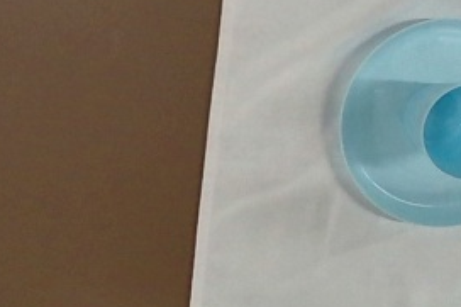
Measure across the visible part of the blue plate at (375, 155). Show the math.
True size ≈ 18.4 cm
Edge pixels: (441, 19), (441, 224)
Size in the image = 224 − 19 = 205 px
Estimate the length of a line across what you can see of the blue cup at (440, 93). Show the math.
True size ≈ 18.4 cm
Edge pixels: (440, 19), (440, 224)
Size in the image = 224 − 19 = 205 px
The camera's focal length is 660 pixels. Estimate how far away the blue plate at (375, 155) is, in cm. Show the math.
Depth = focal length × true size ÷ size in the image = 660 × 18.4 ÷ 205 = 59.2 cm
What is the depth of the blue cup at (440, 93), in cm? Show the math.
Depth = focal length × true size ÷ size in the image = 660 × 18.4 ÷ 205 = 59.2 cm
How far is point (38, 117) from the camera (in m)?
0.598
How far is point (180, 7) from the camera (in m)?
0.577
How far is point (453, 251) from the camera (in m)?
0.607
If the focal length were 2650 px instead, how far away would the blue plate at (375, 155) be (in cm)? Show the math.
Depth = focal length × true size ÷ size in the image = 2650 × 18.4 ÷ 205 = 237.9 cm
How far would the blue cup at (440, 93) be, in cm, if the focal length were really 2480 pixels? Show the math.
Depth = focal length × true size ÷ size in the image = 2480 × 18.4 ÷ 205 = 222.6 cm
